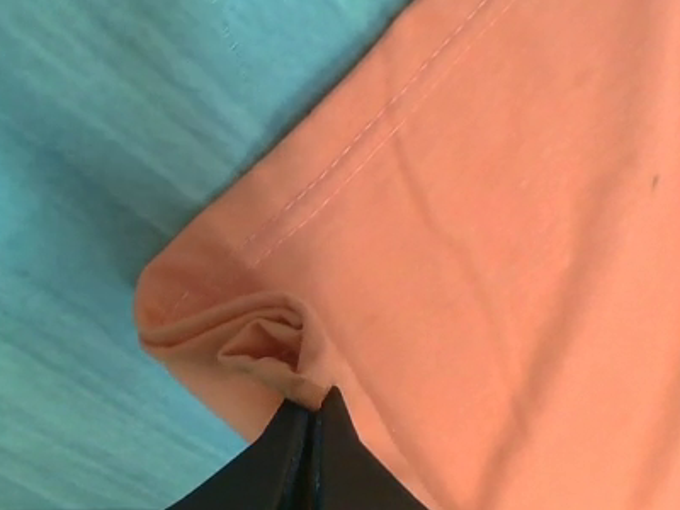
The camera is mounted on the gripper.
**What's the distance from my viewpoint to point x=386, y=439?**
20.6 centimeters

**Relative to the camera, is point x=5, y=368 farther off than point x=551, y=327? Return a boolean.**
False

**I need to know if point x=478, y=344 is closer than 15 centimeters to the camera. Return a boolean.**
False

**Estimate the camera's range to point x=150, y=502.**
19.3 centimeters

